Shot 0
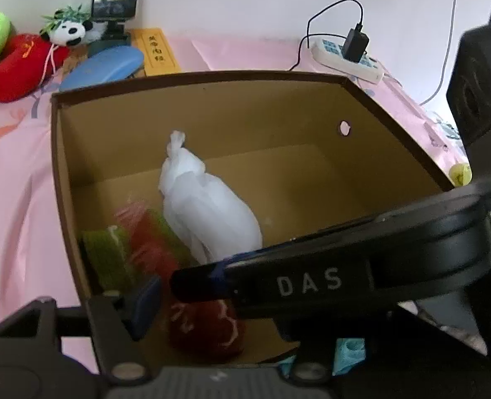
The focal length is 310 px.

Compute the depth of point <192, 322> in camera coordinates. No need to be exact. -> Maybe 194mm.
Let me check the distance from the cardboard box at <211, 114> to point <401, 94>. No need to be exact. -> Just about 587mm.
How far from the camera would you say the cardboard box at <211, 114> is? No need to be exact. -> Approximately 297mm.
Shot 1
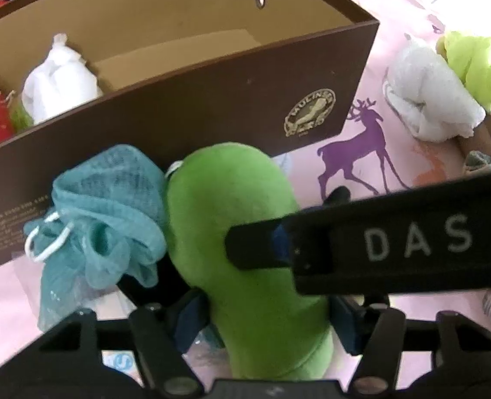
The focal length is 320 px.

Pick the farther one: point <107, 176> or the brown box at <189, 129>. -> The more distant is the brown box at <189, 129>.
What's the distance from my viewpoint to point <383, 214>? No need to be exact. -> It's about 54mm away.
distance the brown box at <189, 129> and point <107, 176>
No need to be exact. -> Approximately 53mm.
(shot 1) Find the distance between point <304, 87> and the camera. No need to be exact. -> About 187mm from the camera.
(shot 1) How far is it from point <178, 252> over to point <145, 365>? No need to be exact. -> About 77mm, straight-line.
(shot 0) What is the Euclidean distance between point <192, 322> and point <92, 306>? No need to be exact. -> Just about 120mm.
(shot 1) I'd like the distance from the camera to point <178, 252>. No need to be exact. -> Around 144mm.
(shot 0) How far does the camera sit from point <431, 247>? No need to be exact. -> It's about 60mm away.
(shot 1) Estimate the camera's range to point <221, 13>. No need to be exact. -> Around 332mm.
